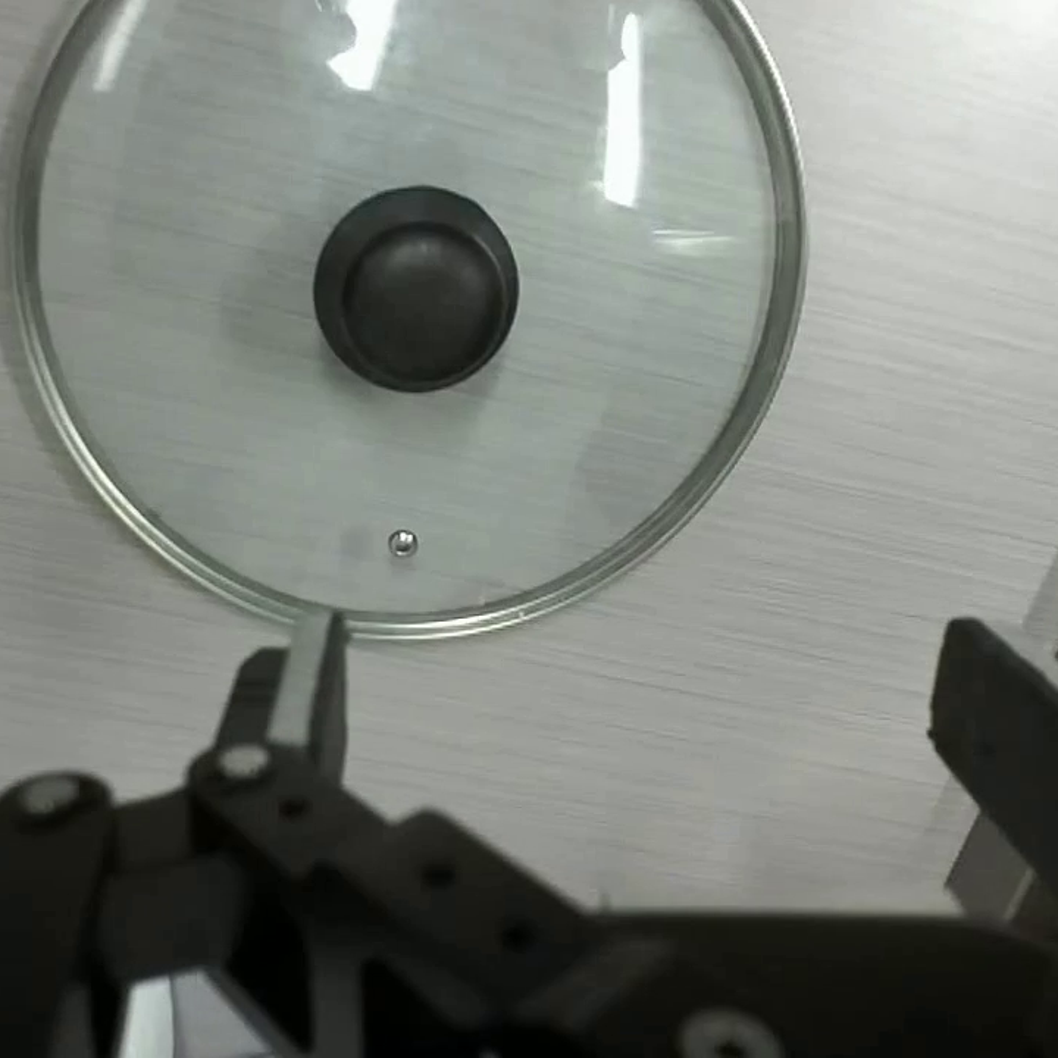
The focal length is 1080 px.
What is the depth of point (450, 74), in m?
0.327
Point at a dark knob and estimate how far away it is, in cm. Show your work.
Location: (415, 274)
Edge pixels: (415, 187), (415, 391)
Size in the image = 391 - 187 = 204 px
Real size: about 5.8 cm
Depth = focal length * real size / size in the image = 1080 * 5.8 / 204 = 30.7 cm
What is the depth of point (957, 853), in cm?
44.6
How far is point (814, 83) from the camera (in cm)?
33.6
